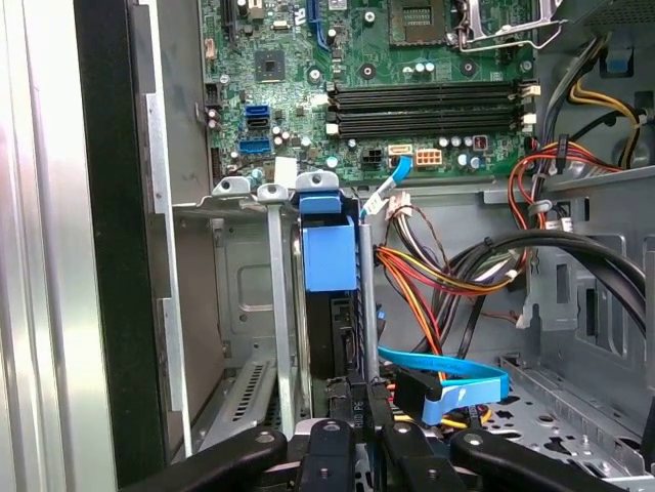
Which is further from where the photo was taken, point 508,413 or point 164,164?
point 508,413

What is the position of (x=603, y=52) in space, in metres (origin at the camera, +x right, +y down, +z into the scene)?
(0.211, -0.152, 0.307)

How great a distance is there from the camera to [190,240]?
0.830 feet

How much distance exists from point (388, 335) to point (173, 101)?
0.727 ft

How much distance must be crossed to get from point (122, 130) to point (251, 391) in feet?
0.562

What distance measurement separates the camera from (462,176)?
30.8 cm

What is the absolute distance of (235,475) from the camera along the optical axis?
9.5 cm

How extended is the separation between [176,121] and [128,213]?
108mm

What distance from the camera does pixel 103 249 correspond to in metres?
0.144

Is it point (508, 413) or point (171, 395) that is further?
point (508, 413)

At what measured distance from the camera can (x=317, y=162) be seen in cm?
29.7

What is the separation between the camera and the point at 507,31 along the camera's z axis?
279mm

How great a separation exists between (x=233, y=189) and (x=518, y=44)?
24.6 cm

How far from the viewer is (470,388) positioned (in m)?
0.139

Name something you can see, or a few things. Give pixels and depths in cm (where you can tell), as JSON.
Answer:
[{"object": "blue flat cable", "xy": [451, 383]}, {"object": "disk", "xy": [330, 309], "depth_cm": 16.9}]

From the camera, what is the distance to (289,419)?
0.556ft

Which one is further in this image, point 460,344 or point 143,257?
point 460,344

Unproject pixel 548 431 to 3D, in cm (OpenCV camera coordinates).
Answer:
(12.0, 9.8, 21.8)
